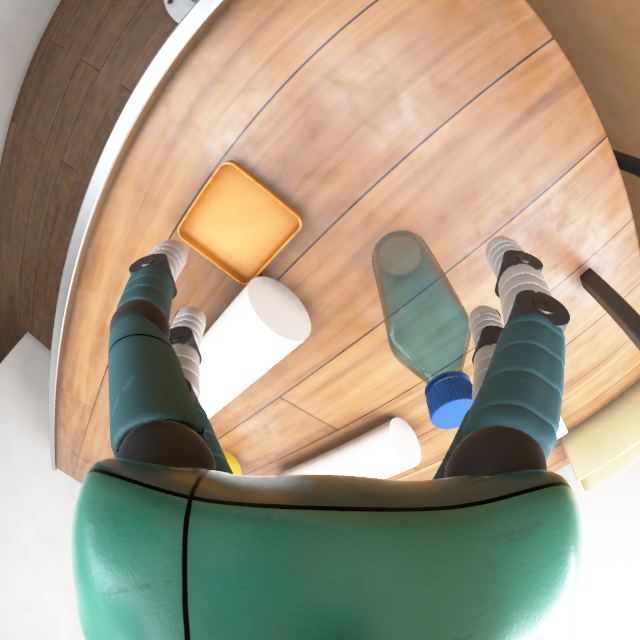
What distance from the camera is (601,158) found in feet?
0.77

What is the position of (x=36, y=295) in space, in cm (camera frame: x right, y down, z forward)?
(-179.3, -15.5, 137.3)

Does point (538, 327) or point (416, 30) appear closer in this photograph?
point (538, 327)

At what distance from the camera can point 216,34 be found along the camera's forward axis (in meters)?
0.20

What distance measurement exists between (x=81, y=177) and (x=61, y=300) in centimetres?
104.6

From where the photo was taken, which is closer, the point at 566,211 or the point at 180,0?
the point at 566,211

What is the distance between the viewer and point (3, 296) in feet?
4.56

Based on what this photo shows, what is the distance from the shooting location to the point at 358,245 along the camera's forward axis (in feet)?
1.12

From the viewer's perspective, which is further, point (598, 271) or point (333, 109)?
point (598, 271)

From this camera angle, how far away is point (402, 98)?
24.2cm

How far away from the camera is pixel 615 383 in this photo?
48.0 cm

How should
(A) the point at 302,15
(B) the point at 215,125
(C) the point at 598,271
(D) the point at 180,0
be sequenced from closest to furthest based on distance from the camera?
(A) the point at 302,15 < (B) the point at 215,125 < (C) the point at 598,271 < (D) the point at 180,0

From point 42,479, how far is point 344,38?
2.34 m

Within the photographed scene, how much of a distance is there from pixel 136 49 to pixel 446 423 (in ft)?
4.57

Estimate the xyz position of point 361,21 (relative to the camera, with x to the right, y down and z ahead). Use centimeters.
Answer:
(3.9, -28.3, 19.4)

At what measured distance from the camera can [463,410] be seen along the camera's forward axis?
16.7 cm

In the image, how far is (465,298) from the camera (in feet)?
1.23

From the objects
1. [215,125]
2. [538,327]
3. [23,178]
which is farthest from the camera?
[23,178]

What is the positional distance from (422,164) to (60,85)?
5.017 ft

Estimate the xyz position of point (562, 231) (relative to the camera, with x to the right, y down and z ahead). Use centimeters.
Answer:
(31.5, -11.5, 30.4)

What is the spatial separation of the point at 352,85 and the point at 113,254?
0.37 meters

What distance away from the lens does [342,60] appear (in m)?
0.22

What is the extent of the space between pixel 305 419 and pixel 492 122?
53.5 centimetres
